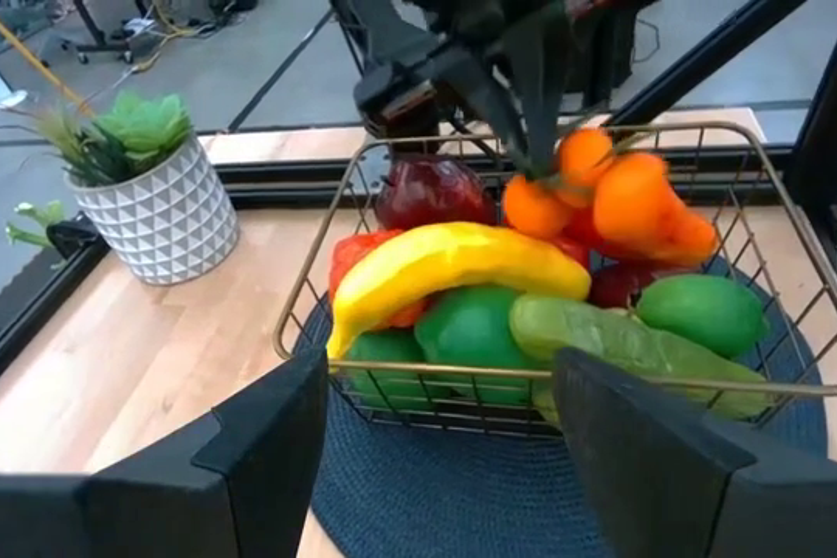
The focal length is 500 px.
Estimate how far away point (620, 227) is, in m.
0.311
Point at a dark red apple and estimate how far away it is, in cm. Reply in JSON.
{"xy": [430, 196], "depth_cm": 34.9}
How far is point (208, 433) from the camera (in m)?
0.066
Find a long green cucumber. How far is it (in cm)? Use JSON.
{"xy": [622, 344], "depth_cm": 23.8}
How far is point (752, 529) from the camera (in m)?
0.054
